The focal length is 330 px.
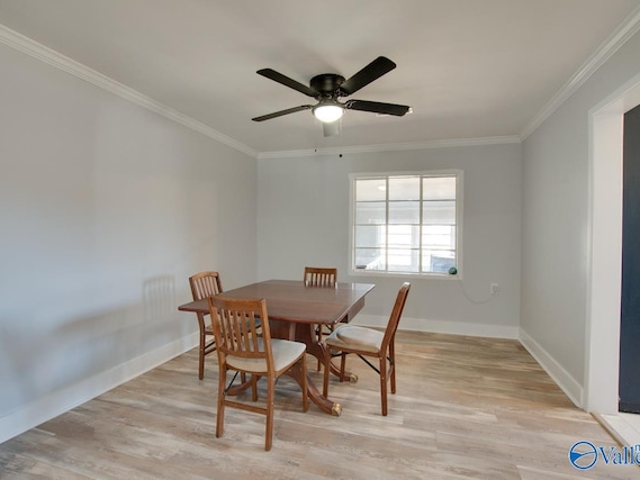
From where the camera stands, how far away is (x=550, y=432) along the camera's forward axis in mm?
2066

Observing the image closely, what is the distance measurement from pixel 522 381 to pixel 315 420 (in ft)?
6.10

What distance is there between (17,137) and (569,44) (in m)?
3.47

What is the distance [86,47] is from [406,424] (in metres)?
3.24

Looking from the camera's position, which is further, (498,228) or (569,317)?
(498,228)

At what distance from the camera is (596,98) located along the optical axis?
221cm

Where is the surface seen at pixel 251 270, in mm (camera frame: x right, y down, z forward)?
(-995, 441, 4709)

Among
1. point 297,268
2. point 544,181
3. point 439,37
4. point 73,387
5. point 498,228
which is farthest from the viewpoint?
point 297,268

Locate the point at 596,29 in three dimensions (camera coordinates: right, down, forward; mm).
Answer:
(1585, -1205, 1876)

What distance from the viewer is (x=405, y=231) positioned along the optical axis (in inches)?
171

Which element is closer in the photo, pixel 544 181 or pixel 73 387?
pixel 73 387

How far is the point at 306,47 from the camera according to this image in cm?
206

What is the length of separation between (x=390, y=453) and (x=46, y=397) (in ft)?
7.42

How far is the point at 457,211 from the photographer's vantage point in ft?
13.5

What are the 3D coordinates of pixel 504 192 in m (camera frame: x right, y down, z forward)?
(2.23, -0.57, 3.95)

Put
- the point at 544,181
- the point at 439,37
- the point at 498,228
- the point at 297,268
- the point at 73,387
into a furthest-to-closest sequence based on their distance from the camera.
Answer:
the point at 297,268 → the point at 498,228 → the point at 544,181 → the point at 73,387 → the point at 439,37

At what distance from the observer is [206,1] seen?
66.1 inches

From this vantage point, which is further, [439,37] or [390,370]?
[390,370]

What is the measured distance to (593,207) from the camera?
7.32 feet

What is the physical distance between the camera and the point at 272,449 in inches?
74.1

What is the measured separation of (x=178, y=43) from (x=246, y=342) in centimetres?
190

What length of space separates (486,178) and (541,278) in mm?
1383

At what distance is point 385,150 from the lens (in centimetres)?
433
